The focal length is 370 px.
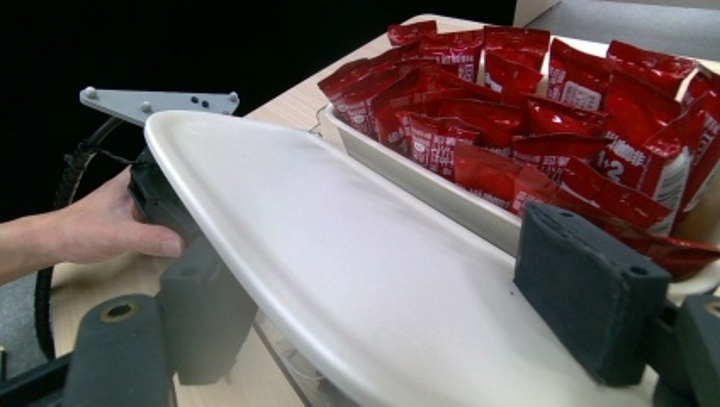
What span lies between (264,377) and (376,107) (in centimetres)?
19.0

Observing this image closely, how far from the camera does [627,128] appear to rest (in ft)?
0.38

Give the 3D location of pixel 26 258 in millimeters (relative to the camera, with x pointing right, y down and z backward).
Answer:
(-244, 41, -269)

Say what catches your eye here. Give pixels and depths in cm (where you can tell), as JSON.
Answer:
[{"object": "white tray", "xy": [425, 180], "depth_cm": 13.9}, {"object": "lid", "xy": [340, 246]}]

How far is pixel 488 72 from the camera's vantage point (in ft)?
0.48

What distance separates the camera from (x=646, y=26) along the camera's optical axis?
143.1 centimetres

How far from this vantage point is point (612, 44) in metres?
0.12

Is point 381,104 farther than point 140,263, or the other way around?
point 140,263

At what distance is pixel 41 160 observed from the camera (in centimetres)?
62.8

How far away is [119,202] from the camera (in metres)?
0.26

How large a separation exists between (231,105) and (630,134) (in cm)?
23.2

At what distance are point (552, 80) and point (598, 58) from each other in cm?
2.1

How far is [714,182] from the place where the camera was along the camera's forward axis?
4.63 inches

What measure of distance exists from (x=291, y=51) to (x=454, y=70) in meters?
0.72

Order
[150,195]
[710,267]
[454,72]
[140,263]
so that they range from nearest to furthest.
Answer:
[710,267] < [454,72] < [150,195] < [140,263]

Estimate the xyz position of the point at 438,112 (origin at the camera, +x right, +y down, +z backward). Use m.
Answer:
(0.030, -0.034, -0.138)

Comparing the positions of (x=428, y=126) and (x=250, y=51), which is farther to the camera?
(x=250, y=51)

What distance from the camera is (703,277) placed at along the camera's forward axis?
0.292 ft
